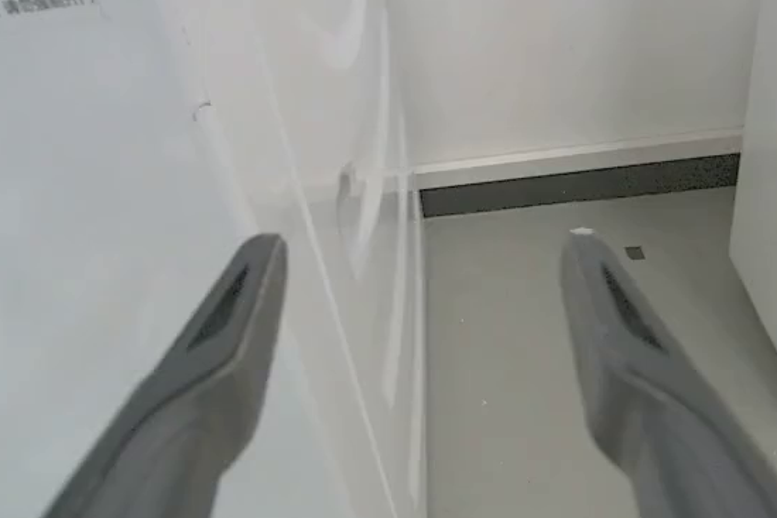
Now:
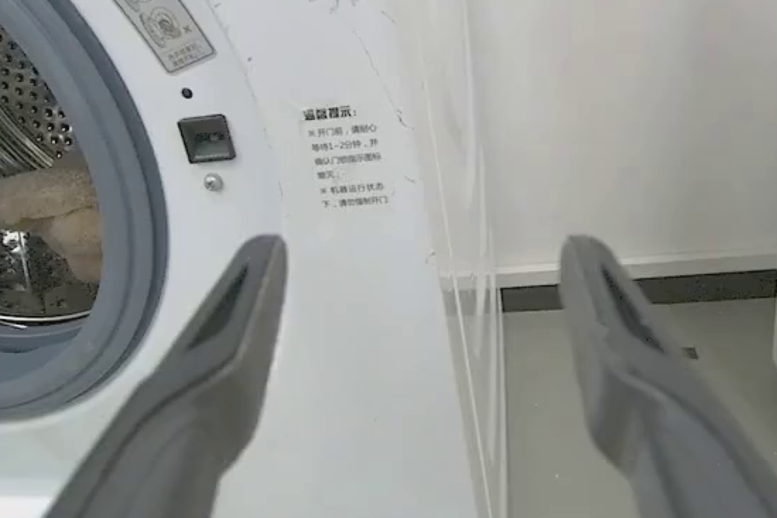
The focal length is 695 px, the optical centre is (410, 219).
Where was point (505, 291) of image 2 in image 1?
[424, 194]
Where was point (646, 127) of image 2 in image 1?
out of view
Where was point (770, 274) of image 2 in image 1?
[729, 159]
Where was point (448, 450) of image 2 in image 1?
[290, 420]
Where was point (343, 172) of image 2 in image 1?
out of view
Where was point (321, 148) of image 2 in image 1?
out of view
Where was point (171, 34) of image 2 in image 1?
out of view
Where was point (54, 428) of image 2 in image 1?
out of view
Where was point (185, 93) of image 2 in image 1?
out of view
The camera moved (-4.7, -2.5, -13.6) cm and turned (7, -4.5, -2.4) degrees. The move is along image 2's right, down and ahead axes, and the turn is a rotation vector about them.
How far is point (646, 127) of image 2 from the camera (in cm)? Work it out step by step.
Match in image 1: out of view, so can't triangulate
Depth ≈ 80.3 cm
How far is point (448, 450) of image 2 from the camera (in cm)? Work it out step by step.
Match in image 1: (290, 420)
Lens distortion: small
With the camera's turn undone = (290, 420) rotated by (-7, 4.5, 2.4) degrees = (331, 509)
Shift in x = 331 - 448 = -117 px
Pixels from centre = 331 - 410 = -79 px
Depth = (focal length × move right - pixels from centre × move ahead) / shift = (695 × (-4.7) - (-79) × (-13.6)) / (-117) = (-3266.5 - 1074.4) / (-117) = -4340.9 / (-117) = 37.1 cm
